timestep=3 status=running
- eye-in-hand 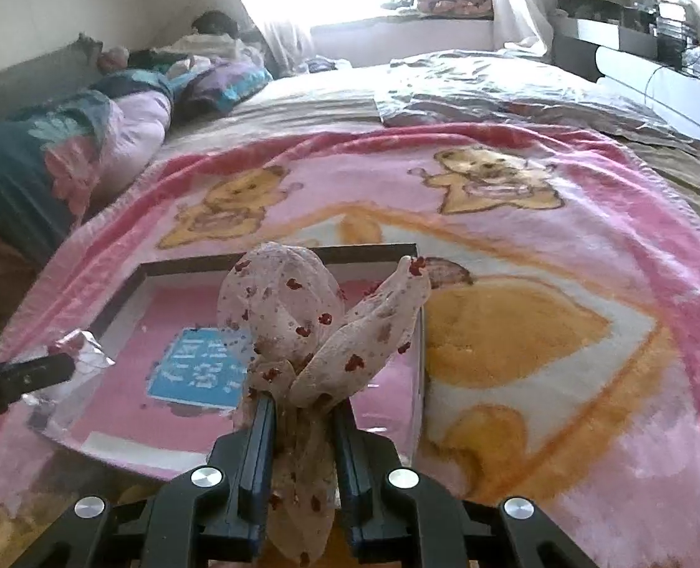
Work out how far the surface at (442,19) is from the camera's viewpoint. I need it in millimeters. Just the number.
2148

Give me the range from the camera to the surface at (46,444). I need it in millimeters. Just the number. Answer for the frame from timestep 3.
242

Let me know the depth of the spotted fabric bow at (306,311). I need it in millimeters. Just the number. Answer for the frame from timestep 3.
129

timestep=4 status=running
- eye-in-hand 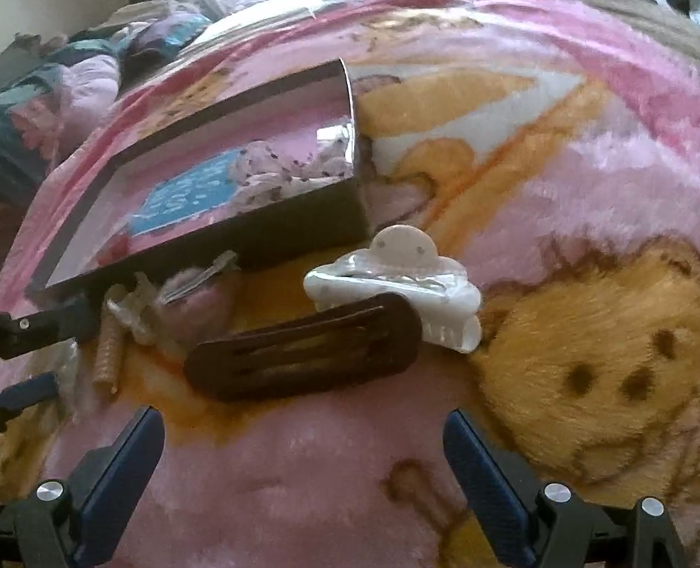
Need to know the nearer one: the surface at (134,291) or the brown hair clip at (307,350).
brown hair clip at (307,350)

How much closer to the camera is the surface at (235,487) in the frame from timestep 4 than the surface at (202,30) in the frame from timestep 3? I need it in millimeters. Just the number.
1908

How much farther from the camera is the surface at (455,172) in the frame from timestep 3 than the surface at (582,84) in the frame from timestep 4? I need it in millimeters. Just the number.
249

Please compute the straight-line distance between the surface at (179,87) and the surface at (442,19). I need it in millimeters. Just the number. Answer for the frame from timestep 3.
1985

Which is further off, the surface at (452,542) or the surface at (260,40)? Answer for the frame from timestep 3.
surface at (260,40)

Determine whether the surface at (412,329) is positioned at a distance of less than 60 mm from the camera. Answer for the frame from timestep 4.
No

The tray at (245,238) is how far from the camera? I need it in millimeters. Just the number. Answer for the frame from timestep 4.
207

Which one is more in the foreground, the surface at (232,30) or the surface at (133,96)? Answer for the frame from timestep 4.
surface at (133,96)

